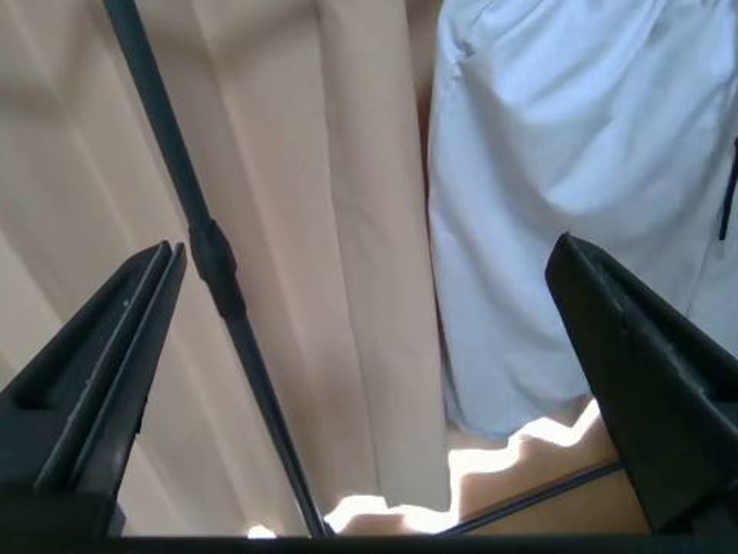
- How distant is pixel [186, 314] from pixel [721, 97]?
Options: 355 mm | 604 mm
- 604 mm
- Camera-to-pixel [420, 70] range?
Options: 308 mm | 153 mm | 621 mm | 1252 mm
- 621 mm
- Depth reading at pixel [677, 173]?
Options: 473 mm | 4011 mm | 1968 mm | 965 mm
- 473 mm
